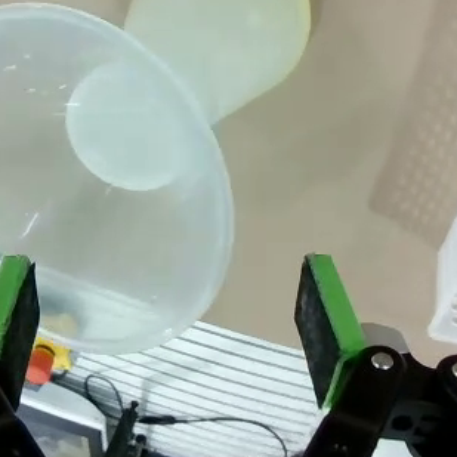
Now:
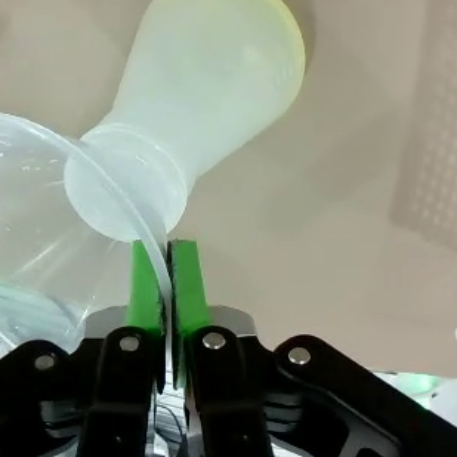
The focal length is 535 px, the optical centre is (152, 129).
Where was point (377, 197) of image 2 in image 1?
[360, 183]
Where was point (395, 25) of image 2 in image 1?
[403, 10]
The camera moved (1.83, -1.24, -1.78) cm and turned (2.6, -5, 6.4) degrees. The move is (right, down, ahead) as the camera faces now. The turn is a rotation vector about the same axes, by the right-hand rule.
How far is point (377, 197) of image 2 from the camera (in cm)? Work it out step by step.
Match in image 1: (360, 183)
Lens distortion: too large to triangulate
Estimated depth ≈ 34.1 cm
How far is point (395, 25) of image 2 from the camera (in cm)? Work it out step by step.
Match in image 1: (403, 10)
Lens distortion: too large to triangulate
Estimated depth ≈ 29.0 cm
